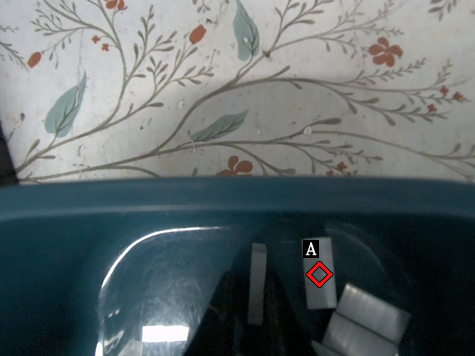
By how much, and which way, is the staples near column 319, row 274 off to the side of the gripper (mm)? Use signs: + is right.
29
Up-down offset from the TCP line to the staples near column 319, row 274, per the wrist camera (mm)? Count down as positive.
-6
